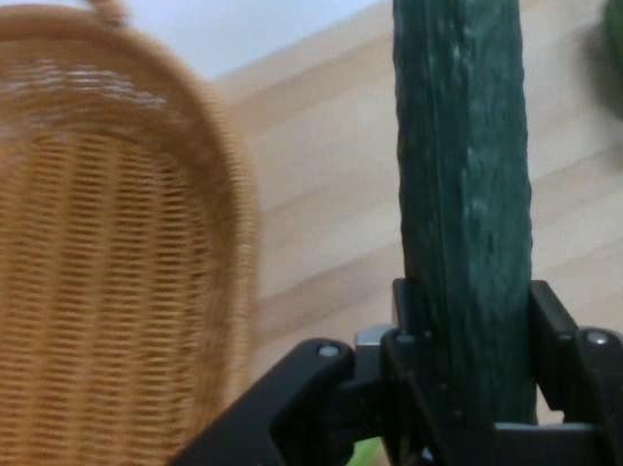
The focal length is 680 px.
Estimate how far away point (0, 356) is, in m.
0.397
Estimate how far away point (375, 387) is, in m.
0.132
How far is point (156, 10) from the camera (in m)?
0.439
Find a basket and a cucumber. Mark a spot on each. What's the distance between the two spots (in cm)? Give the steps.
Basket: at (126, 194), depth: about 41.1 cm
Cucumber: at (456, 49), depth: about 15.5 cm
Difference across the image: about 16.3 cm
Depth difference = 41.1 - 15.5 = 25.6 cm
Total distance = sqrt(difference across the image^2 + depth difference^2) = sqrt(16.3^2 + 25.6^2) = 30.3 cm
